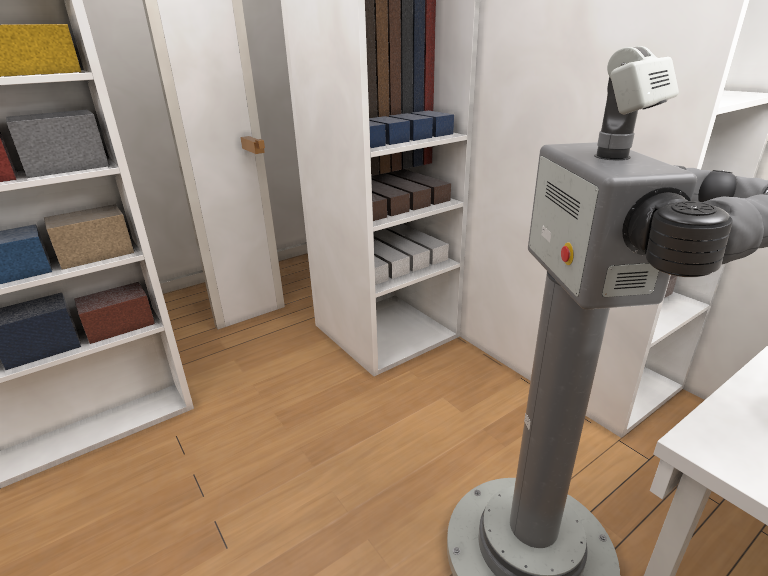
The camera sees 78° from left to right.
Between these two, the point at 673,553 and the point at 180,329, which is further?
the point at 180,329

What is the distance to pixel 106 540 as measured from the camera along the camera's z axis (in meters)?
1.666

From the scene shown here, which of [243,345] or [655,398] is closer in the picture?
[655,398]

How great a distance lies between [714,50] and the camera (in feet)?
4.488

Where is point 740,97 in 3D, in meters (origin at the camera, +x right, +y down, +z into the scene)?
(1.203, -0.643, 1.609)

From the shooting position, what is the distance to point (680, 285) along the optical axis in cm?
214.2

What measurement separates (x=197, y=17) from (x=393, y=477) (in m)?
2.218

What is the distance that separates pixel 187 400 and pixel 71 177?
108.4 cm

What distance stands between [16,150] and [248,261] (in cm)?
128.4

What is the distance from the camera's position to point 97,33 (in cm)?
259.4

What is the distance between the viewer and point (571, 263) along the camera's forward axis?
3.243ft

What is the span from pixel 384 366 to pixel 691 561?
4.697ft

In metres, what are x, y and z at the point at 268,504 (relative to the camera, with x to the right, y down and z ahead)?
(-0.431, 0.807, 1.779)

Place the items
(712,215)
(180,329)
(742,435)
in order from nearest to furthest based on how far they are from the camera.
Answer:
1. (712,215)
2. (742,435)
3. (180,329)

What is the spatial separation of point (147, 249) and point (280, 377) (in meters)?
0.929

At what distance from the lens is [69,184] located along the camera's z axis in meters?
1.805

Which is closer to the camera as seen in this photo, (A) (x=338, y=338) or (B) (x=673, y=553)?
(B) (x=673, y=553)

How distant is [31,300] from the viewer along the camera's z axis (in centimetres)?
186.8

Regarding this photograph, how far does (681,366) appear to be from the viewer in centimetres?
224.7

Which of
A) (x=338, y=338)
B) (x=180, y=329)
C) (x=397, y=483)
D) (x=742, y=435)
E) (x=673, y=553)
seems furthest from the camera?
(x=180, y=329)

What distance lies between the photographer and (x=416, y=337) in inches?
105.74

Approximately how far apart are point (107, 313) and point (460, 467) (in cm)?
153.8

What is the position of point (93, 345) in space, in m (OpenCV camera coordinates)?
(-1.157, 0.229, 1.901)
